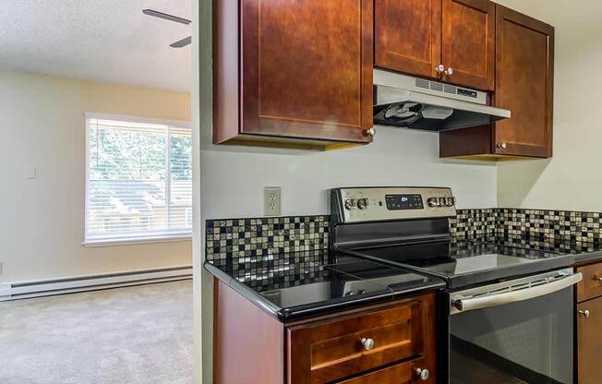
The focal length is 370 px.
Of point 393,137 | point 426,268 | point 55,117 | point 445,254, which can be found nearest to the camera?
point 426,268

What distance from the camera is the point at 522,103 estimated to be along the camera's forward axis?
6.36ft

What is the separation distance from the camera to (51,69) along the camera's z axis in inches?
149

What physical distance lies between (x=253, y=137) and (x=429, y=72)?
832mm

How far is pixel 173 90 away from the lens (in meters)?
4.61

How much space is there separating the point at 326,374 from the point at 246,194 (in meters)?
0.81

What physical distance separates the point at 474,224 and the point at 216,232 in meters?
1.57

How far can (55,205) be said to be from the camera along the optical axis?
13.4 feet

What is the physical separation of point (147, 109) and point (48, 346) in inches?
112

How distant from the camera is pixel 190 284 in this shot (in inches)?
174

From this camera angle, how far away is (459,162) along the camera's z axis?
2189 millimetres

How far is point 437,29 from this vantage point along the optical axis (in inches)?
63.7

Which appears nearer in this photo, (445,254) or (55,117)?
(445,254)

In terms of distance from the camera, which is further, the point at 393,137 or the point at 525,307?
the point at 393,137

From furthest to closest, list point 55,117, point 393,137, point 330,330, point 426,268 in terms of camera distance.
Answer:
point 55,117, point 393,137, point 426,268, point 330,330

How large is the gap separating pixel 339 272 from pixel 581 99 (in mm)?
1713

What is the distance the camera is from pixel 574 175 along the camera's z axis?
2.01 m

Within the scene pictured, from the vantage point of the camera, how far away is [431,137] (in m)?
2.06

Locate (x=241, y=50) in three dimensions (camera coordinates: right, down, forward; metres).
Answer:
(-0.19, -0.46, 1.19)

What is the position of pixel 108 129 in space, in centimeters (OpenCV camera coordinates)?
(-226, -73, 436)

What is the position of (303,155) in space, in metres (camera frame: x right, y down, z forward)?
(0.01, -0.16, 1.67)

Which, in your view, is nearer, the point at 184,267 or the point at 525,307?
the point at 525,307

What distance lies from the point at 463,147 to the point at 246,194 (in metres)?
1.21
